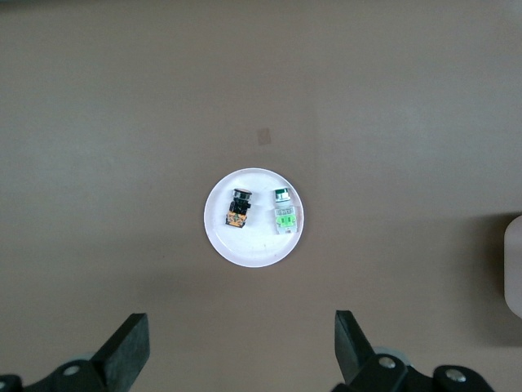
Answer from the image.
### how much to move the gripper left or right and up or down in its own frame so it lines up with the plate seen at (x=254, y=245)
0.7 centimeters left and 6.4 centimeters down

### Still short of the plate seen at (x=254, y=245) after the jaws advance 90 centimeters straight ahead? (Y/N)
N

